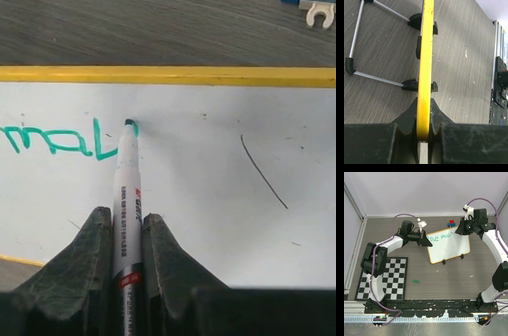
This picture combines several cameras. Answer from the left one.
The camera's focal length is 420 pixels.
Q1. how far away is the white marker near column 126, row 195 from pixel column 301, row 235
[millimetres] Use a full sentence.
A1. A straight line from pixel column 301, row 235 to the white marker near column 126, row 195 would be 122mm long.

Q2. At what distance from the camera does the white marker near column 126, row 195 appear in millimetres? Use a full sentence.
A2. The camera is separated from the white marker near column 126, row 195 by 141mm.

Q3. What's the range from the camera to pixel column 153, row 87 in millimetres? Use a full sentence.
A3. Relative to the camera, pixel column 153, row 87 sits at a depth of 166mm.

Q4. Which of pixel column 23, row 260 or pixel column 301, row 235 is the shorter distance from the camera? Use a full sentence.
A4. Weighing pixel column 23, row 260 against pixel column 301, row 235 for camera distance, the nearer is pixel column 301, row 235.

